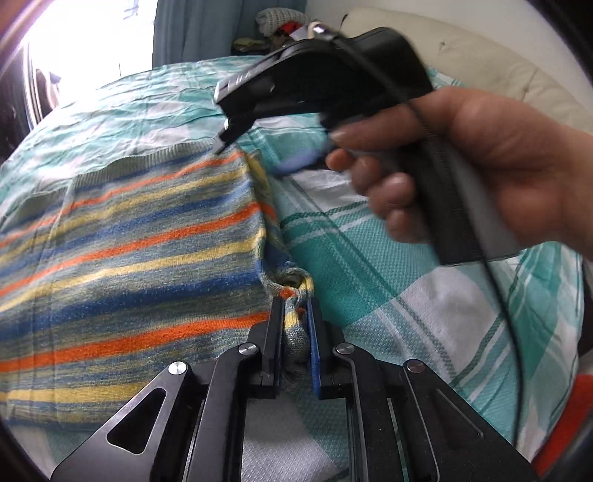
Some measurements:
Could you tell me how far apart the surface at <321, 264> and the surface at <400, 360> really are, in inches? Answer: 3.3 in
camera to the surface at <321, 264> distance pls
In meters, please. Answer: 0.157 m
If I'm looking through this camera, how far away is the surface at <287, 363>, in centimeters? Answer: 9.7 cm
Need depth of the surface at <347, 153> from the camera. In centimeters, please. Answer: 11.9 cm
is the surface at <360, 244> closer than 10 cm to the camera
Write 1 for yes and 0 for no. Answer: 0
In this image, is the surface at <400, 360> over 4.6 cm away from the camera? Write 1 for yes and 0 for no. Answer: 1
